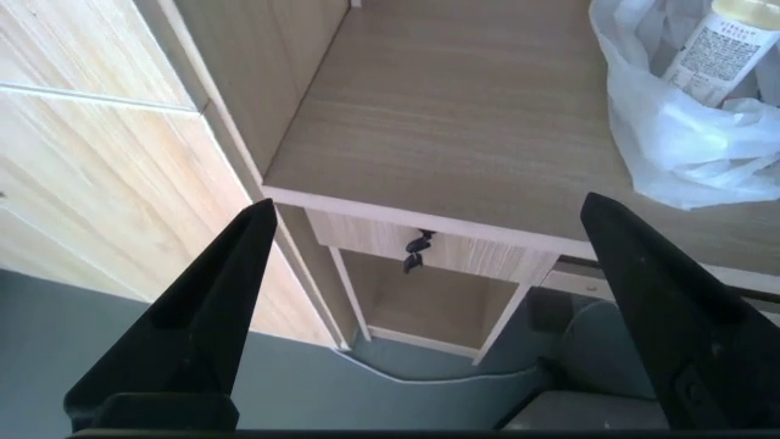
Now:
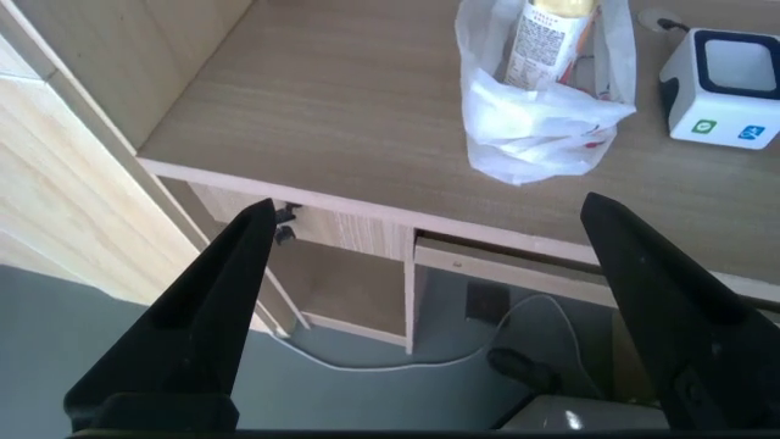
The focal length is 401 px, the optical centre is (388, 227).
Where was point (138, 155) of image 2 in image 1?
[263, 183]
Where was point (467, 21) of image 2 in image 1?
[604, 30]
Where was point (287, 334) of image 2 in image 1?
[348, 348]
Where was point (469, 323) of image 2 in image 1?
[537, 336]
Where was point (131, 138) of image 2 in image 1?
[259, 165]
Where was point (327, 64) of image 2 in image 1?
[444, 77]
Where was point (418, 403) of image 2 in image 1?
[489, 415]
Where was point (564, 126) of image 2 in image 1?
[760, 148]
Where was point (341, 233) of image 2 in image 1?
[469, 258]
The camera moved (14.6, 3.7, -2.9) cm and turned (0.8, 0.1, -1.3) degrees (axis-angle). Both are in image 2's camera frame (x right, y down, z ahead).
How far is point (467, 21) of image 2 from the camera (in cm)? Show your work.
Match in image 1: (604, 30)
Lens distortion: small
Without the rotation = (604, 30) rotated by (-0.8, -0.1, 1.3) degrees = (606, 42)
Disparity in x = 606 - 467 = 139 px
Pixels from centre = 606 - 388 = 218 px
Depth = (focal length * move right - pixels from centre * move ahead) / disparity = (401 * 14.6 - 218 * (-2.9)) / 139 = (5854.6 - (-632.2)) / 139 = 6486.8 / 139 = 46.7 cm
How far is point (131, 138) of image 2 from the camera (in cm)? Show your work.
Match in image 1: (259, 165)
Lens distortion: small
Without the rotation = (259, 165) rotated by (-0.8, -0.1, 1.3) degrees = (260, 168)
Disparity in x = 260 - 131 = 129 px
Pixels from centre = 260 - 388 = -128 px
Depth = (focal length * move right - pixels from centre * move ahead) / disparity = (401 * 14.6 - (-128) * (-2.9)) / 129 = (5854.6 - 371.2) / 129 = 5483.4 / 129 = 42.5 cm
